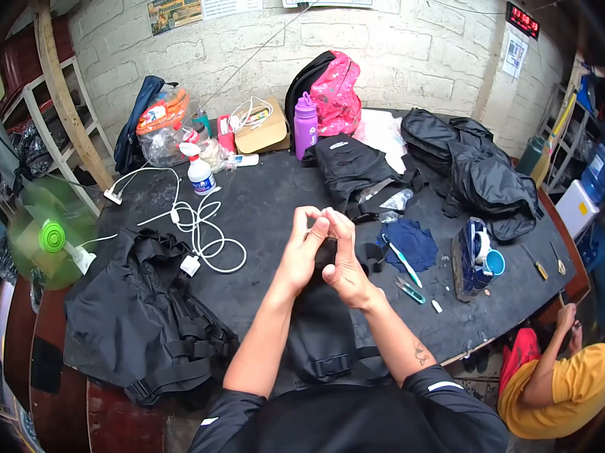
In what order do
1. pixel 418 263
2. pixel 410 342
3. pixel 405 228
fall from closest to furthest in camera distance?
pixel 410 342
pixel 418 263
pixel 405 228

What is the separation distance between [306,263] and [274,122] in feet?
2.24

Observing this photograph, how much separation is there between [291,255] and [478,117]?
1.65m

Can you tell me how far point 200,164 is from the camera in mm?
675

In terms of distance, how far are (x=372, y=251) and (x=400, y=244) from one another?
106 millimetres

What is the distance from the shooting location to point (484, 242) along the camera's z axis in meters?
0.46

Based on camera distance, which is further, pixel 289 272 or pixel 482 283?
pixel 482 283

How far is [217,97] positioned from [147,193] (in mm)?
638

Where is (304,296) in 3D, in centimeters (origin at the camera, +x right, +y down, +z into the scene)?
(0.4, 12.9, 41.5)

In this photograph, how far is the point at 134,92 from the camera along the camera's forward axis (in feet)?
2.90

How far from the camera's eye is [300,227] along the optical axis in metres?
0.31

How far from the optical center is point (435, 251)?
0.59 m

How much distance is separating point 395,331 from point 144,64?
146.5cm

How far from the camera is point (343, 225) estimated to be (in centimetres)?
29.6

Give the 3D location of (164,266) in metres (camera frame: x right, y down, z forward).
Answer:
(-0.303, 0.088, 0.443)

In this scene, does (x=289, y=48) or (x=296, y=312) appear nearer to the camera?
(x=296, y=312)

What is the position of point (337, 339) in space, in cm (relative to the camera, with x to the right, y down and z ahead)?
(6.3, 20.1, 37.8)

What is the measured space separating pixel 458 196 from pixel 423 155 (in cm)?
24.4

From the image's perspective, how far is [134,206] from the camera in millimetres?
707

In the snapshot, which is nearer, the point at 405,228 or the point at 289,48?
the point at 405,228

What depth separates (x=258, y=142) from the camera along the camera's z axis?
0.81 meters

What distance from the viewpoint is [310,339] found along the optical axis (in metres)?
0.36

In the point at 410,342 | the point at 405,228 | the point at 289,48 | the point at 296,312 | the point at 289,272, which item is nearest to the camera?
the point at 289,272
